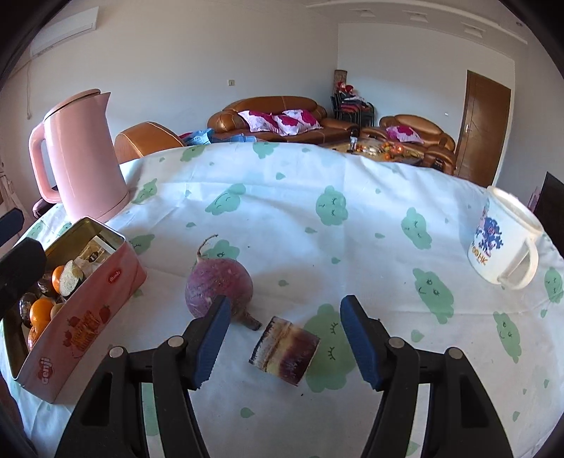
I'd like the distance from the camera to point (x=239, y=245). About 22.7 cm
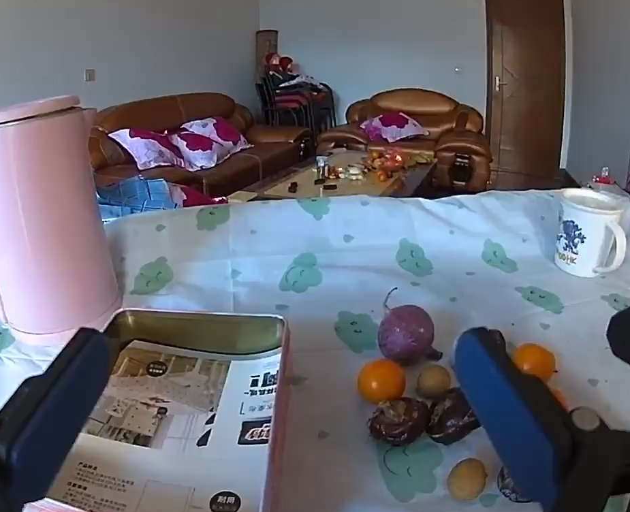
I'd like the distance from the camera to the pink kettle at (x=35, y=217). About 31.2 cm
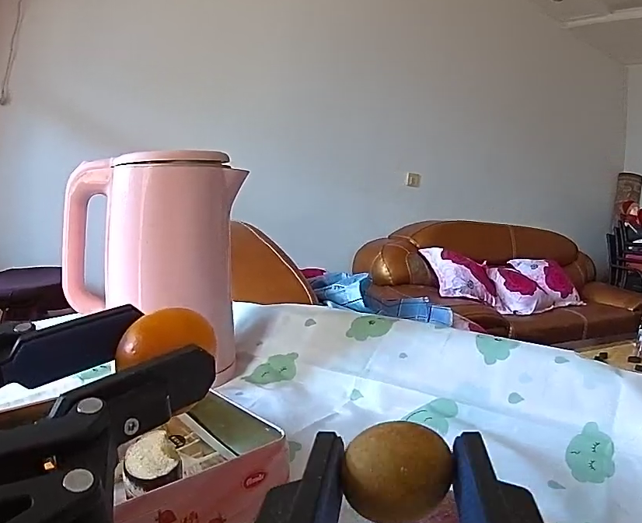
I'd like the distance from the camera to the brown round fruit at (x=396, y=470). About 9.9 cm
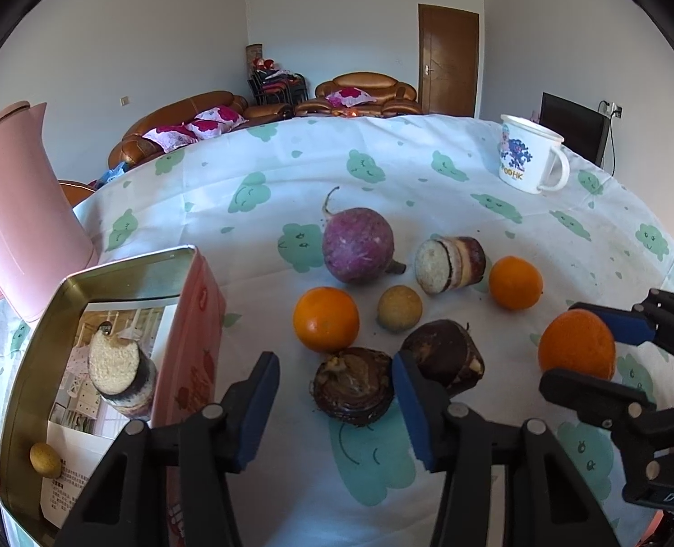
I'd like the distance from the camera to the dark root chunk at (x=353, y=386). About 11.0 cm
